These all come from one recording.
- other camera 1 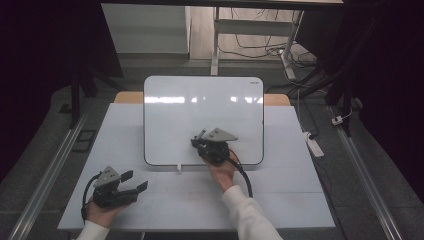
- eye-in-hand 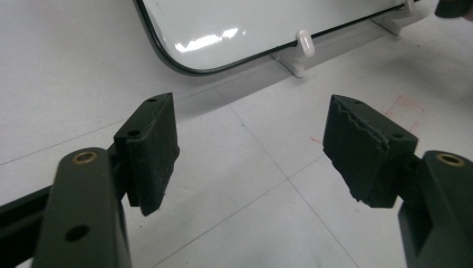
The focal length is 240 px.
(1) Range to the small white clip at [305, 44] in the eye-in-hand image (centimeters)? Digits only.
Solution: 19.4
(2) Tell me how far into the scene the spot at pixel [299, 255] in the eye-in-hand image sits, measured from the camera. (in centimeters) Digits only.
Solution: 13.2
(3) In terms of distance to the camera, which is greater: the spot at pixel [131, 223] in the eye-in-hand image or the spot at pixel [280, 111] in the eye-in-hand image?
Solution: spot at pixel [280, 111] in the eye-in-hand image
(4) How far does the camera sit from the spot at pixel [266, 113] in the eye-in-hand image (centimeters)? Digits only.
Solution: 18.9
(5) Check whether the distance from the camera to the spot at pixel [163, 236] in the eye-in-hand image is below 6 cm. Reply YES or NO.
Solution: NO.
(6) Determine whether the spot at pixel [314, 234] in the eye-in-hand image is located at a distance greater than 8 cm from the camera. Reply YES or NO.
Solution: YES.
